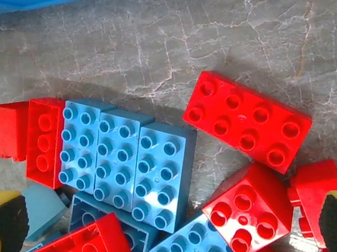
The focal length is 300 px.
Q: lateral offset of the longer red brick at (249, 120) from the end effector's fingertips. Answer in mm. Answer in JSON. Count right as positive.
Answer: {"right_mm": 41}
Q: lateral offset of the red two-by-two brick at (249, 209) from the end effector's fingertips. Answer in mm. Answer in JSON. Use signs: + is right.
Answer: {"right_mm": 37}
Am I supposed to move up or down in my camera frame to point at the red two-by-two brick at (249, 209)? Answer in JSON.
Answer: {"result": "down"}
